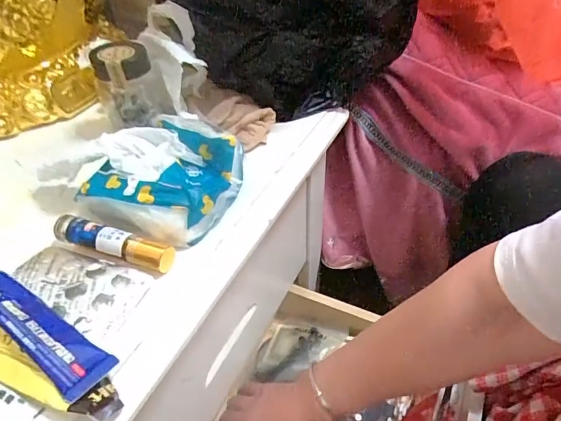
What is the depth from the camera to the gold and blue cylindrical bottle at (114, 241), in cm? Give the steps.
Edges: (55, 223), (174, 263)
True span across the line of sight ≈ 8.5 cm
Apparent span = sqrt((174 - 55)^2 + (263 - 223)^2) = 126 px
Focal length ≈ 420 px
Distance from the camera = focal length * true span / apparent span = 420 * 8.5 / 126 = 28.3 cm
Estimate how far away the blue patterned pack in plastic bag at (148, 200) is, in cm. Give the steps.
Edges: (111, 134), (236, 197)
True span across the line of sight ≈ 10.5 cm
Apparent span = sqrt((236 - 111)^2 + (197 - 134)^2) = 140 px
Distance from the camera = focal length * true span / apparent span = 420 * 10.5 / 140 = 31.5 cm
